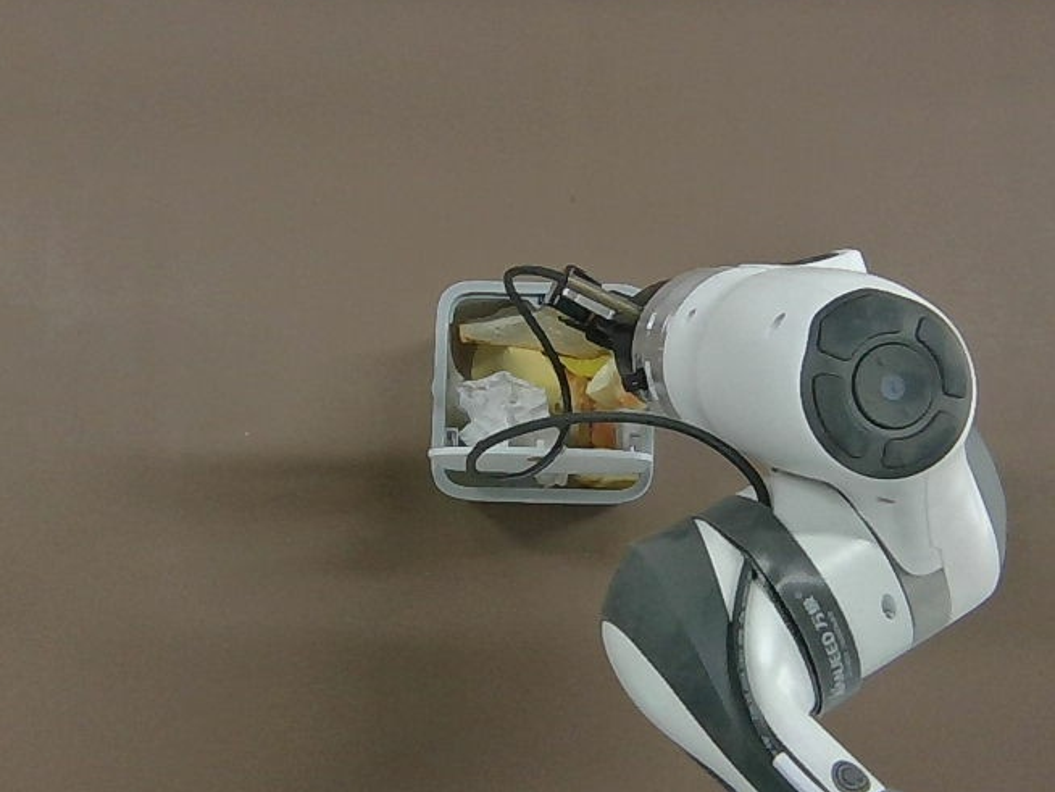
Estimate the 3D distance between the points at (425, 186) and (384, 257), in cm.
6.8
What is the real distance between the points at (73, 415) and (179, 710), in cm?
24.5
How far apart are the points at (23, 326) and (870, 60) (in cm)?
72.6
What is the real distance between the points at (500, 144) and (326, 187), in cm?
14.7
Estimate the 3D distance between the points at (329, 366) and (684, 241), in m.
0.304
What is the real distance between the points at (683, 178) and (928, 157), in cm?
20.5
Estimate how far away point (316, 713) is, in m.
0.850
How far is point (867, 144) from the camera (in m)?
0.919
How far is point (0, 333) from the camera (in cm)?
88.2
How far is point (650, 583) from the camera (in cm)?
45.9
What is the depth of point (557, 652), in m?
0.855
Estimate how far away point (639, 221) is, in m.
0.899
